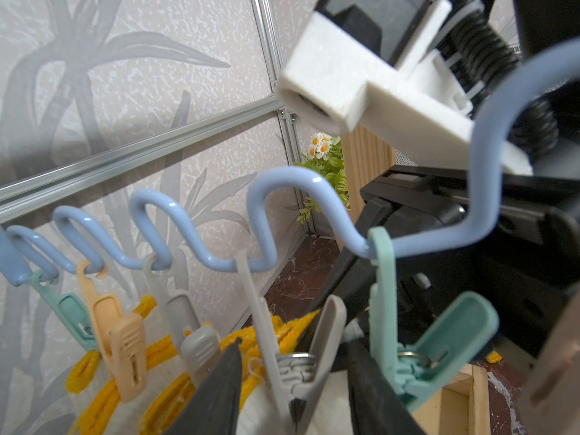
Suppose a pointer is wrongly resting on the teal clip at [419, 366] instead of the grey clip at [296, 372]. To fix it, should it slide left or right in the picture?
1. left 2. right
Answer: 1. left
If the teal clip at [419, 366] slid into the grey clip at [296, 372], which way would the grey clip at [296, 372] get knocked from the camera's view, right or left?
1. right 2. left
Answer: 2. left
